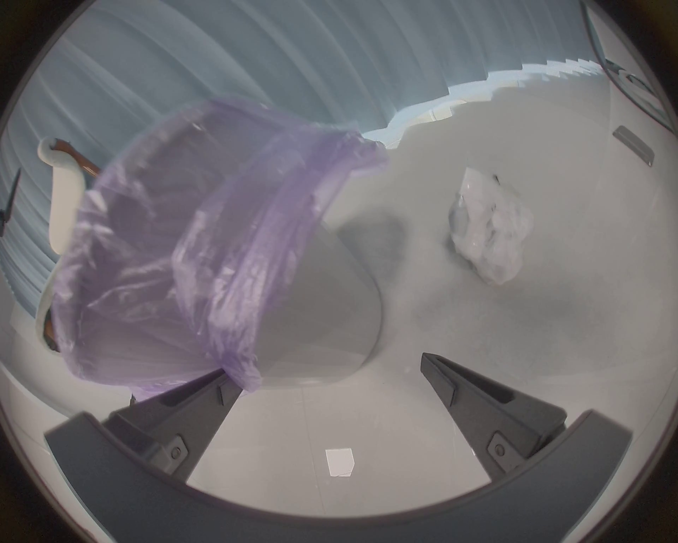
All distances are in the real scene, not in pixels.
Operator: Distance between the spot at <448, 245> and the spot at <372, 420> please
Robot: 21.8 centimetres
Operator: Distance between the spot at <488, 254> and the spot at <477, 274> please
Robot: 3.2 centimetres
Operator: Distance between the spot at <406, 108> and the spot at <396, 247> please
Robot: 52.5 centimetres
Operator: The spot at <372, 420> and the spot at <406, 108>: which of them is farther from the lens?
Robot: the spot at <406, 108>
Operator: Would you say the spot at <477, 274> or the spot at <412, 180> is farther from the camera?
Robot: the spot at <412, 180>
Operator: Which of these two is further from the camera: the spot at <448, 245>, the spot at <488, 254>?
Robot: the spot at <448, 245>
